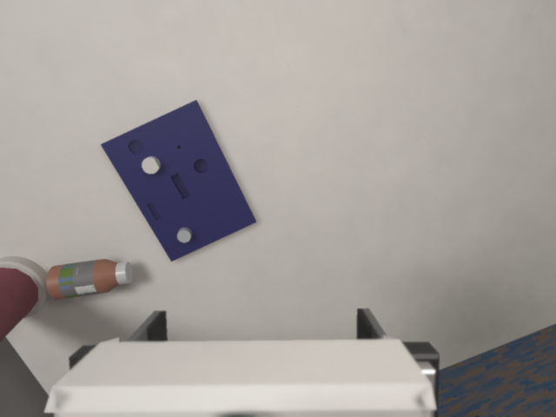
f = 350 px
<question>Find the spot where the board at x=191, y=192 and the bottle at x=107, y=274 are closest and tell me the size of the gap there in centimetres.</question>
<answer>5.0</answer>
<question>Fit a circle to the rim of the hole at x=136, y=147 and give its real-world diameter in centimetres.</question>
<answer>1.9</answer>
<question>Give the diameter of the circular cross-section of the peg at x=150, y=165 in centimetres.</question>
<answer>2.1</answer>
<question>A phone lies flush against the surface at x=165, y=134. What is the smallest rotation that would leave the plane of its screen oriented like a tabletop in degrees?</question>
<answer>0</answer>
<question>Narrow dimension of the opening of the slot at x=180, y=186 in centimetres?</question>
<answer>1.1</answer>
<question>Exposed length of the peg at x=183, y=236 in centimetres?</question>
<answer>1.1</answer>
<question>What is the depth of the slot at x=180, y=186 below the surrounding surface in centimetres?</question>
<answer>0.8</answer>
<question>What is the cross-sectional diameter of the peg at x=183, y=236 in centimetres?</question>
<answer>1.9</answer>
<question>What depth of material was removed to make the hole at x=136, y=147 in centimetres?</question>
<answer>0.4</answer>
